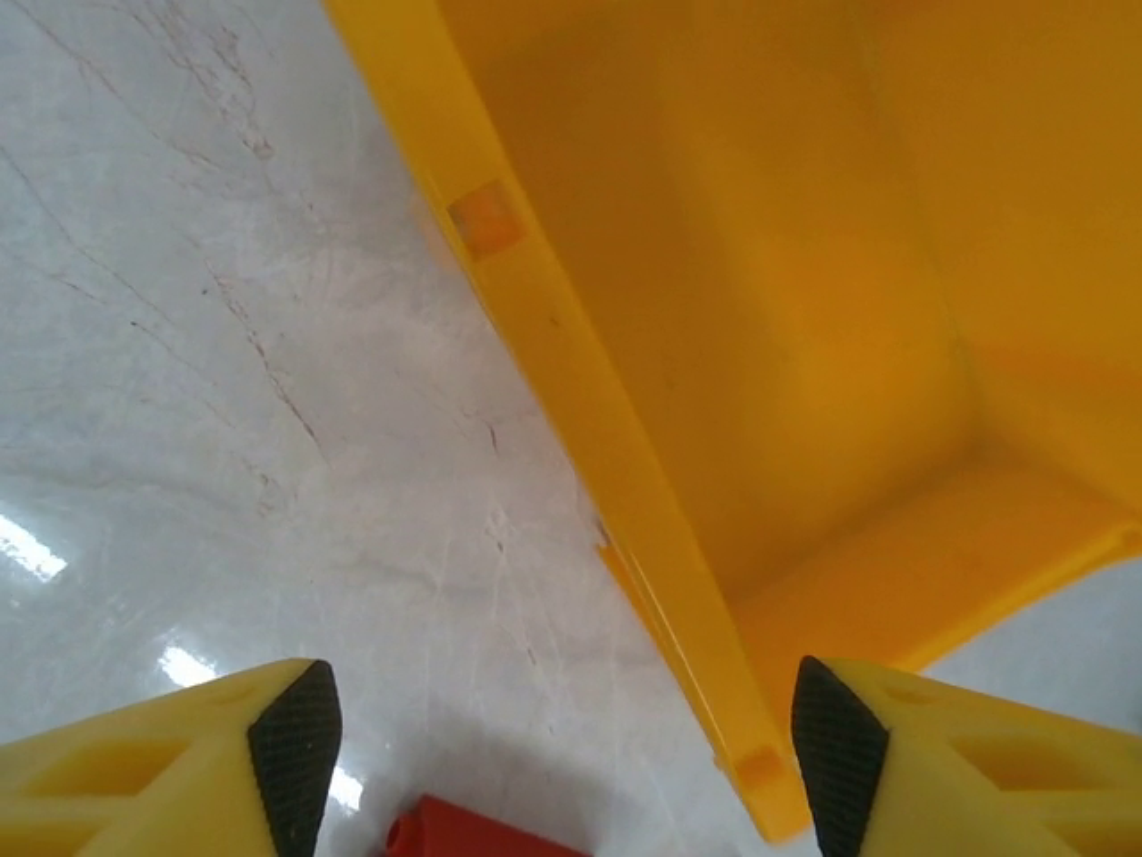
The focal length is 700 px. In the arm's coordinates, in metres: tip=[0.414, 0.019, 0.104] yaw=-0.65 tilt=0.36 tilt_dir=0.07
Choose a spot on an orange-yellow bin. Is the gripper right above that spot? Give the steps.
Orange-yellow bin: pixel (536, 357)
Going straight down, the gripper lands at: (474, 509)
Error right in the picture ≈ -0.004 m
Error up in the picture ≈ 0.045 m
Picture right, in the arm's axes = (cos(yaw), sin(yaw)) = (cos(-0.65), sin(-0.65)) = (0.796, -0.605)
Picture up, in the arm's axes = (-sin(yaw), cos(yaw)) = (0.605, 0.796)
Move = error right × picture right + error up × picture up = -0.004 × (0.796, -0.605) + 0.045 × (0.605, 0.796) = (0.024, 0.038) m
New position = tip + move = (0.414, 0.019) + (0.024, 0.038) = (0.438, 0.057) m
Length of the move = √(0.024² + 0.038²) = 0.045 m
Lined up (within 0.02 m)? 0.045 ≥ 0.02, so no
